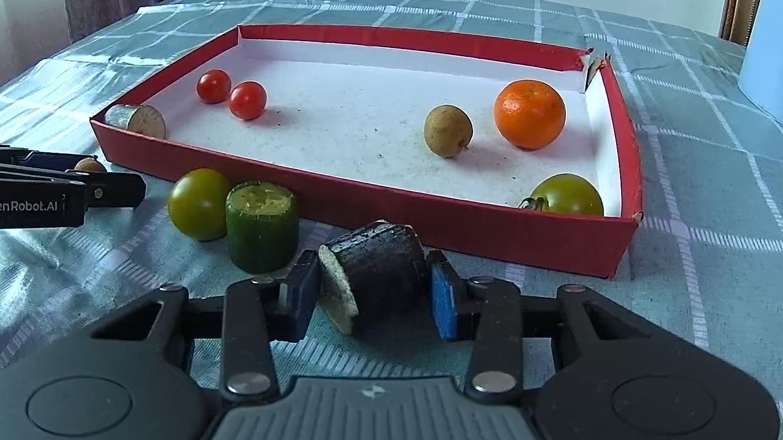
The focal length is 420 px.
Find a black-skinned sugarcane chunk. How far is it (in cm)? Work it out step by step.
Pixel: (375, 273)
Endpoints: (350, 232), (391, 315)
Apparent span = √((391 − 350)² + (315 − 232)²) = 93 px
Physical span ≈ 3.0 cm
Distance from the camera = focal length × physical span ÷ apparent span = 420 × 3.0 ÷ 93 = 13.5 cm
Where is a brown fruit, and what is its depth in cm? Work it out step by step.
Pixel: (446, 127)
Endpoints: (432, 110), (461, 150)
Apparent span = √((461 − 432)² + (150 − 110)²) = 49 px
Physical span ≈ 2.8 cm
Distance from the camera = focal length × physical span ÷ apparent span = 420 × 2.8 ÷ 49 = 24.0 cm
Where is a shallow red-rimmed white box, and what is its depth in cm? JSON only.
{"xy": [337, 135], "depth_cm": 26.4}
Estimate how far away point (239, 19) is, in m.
0.519
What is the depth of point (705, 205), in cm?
18.8
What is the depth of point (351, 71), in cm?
34.0
